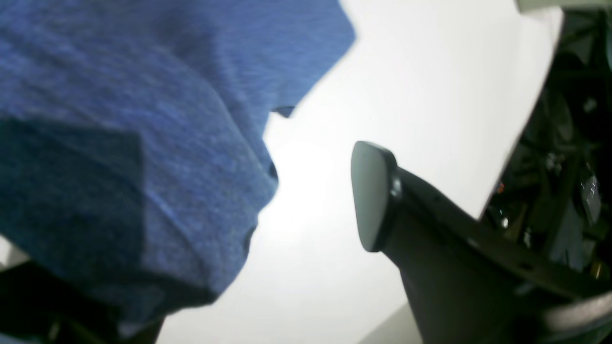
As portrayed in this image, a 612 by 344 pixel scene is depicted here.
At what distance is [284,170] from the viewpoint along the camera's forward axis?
0.724 feet

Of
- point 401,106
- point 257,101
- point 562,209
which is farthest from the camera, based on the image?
point 562,209

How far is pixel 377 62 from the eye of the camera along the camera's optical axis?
26.4 cm

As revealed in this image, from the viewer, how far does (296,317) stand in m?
0.249

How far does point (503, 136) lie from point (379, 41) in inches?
13.64

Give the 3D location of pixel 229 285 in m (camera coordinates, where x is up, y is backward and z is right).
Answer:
(-0.089, -0.205, -0.060)

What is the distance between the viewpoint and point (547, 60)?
0.539m

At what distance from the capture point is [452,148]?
36.7 centimetres

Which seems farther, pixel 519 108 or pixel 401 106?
pixel 519 108

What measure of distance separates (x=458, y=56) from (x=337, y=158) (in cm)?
24.2

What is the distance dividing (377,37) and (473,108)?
22.0 centimetres

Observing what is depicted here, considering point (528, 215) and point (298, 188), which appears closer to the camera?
point (298, 188)

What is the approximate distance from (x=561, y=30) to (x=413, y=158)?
585 millimetres

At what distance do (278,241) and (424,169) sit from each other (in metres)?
0.216

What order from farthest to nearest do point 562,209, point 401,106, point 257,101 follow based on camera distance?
point 562,209 → point 401,106 → point 257,101

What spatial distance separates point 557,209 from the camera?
0.424m

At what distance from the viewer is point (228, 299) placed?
20.7 cm

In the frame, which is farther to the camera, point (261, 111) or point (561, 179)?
point (561, 179)

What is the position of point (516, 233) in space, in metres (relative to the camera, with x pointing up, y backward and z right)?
(-0.101, -0.432, 0.350)

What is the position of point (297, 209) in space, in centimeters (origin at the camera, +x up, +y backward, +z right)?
(-3.3, -23.4, -0.7)

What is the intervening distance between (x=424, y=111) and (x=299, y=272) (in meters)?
0.238

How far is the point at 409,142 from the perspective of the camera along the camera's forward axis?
31.0 cm

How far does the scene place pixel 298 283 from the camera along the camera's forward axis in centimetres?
24.6
